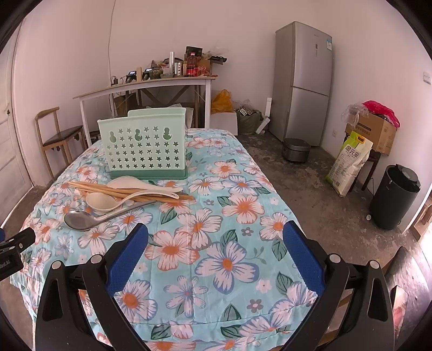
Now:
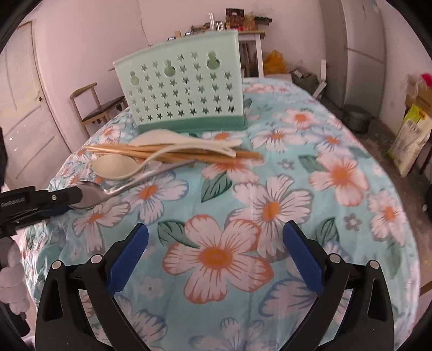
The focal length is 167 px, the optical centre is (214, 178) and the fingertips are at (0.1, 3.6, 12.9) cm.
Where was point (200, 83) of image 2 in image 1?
[157, 147]
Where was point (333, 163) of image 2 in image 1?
[239, 200]
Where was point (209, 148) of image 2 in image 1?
[163, 194]
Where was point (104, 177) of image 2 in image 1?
[95, 209]
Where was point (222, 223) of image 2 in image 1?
[172, 234]
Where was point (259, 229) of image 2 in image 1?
[191, 236]
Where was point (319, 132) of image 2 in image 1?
[234, 180]
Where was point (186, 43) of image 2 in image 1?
[151, 119]
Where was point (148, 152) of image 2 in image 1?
[123, 193]
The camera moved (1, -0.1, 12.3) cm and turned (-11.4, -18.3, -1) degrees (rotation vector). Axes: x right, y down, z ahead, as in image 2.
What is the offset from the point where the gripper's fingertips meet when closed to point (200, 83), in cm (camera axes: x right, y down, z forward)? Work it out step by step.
Match in image 1: (157, 147)
Lens distortion: too large to triangulate
Depth by eye: about 19.3 cm
Right of the camera: about -1.8 cm
Down from the camera: about -12.6 cm
Offset = (right, down, depth) - fingertips = (-1.8, -12.6, 19.3) - (0.1, 3.6, 12.9) = (-1.9, -16.2, 6.4) cm
Between the fingers? no
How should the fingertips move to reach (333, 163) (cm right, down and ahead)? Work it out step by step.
Match in image 1: (239, 200)
Lens distortion: too large to triangulate
Depth by eye: about 14.3 cm
Right of the camera: about 12.6 cm
Down from the camera: about -1.6 cm
Offset = (right, down, depth) - fingertips = (12.6, -1.6, 14.3) - (0.1, 3.6, 12.9) = (12.5, -5.2, 1.4) cm
Between the fingers? no
